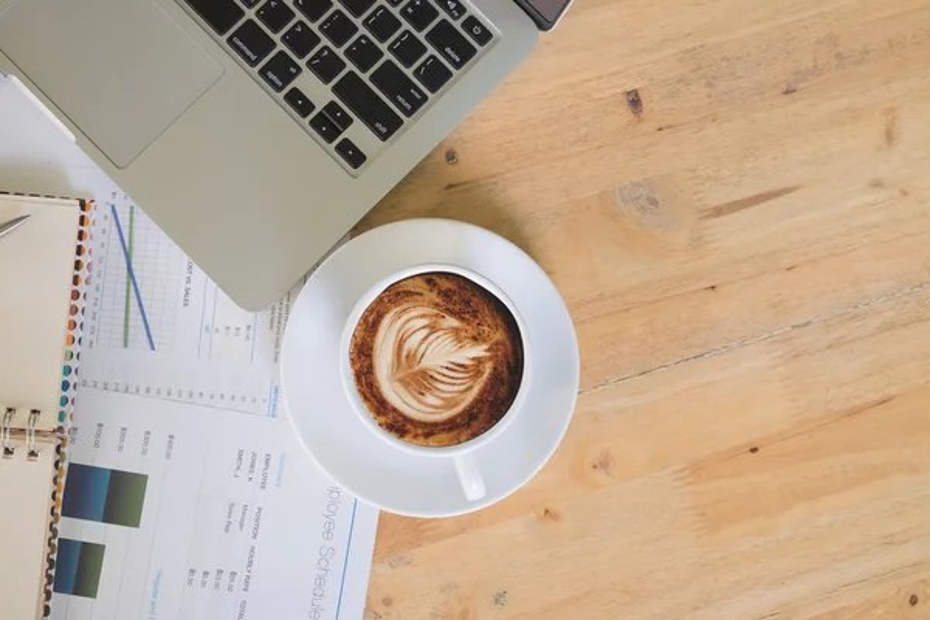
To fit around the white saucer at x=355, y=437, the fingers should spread 0.163 m.
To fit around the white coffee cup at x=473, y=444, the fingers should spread 0.099 m.
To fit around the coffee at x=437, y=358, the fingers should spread 0.093 m.
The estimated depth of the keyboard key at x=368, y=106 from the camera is 0.747 m.
